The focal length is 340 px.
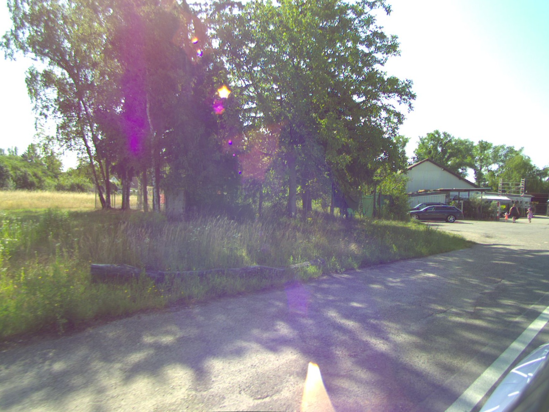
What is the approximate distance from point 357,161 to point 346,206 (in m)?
6.09

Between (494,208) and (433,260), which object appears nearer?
(433,260)

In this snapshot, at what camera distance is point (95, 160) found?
23.0m

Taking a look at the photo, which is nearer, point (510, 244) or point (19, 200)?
point (510, 244)

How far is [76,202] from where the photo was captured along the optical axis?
27575 mm

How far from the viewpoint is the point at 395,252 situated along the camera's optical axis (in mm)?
9845

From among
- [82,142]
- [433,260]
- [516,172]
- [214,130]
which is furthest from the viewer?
[516,172]

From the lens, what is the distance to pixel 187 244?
24.6ft

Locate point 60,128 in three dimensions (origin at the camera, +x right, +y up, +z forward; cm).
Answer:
(-1353, 471, 2051)

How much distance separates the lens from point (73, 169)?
23666mm

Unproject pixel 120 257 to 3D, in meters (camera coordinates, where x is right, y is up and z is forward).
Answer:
(-2.86, -0.92, 6.15)

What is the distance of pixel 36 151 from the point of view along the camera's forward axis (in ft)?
77.9

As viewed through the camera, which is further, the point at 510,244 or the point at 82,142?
the point at 82,142

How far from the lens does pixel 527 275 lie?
7.83m

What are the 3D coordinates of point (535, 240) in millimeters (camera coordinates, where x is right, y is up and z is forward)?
(11672, -1474, 16241)

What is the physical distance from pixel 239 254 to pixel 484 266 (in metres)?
6.23

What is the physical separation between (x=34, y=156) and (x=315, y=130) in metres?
21.5

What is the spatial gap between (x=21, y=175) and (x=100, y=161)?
162 ft

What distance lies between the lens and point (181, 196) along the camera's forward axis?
1454 cm

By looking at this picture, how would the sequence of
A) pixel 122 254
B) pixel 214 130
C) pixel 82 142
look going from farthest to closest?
pixel 82 142, pixel 214 130, pixel 122 254

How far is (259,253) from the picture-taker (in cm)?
799

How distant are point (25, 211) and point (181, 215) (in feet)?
41.4

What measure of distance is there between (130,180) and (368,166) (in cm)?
1659
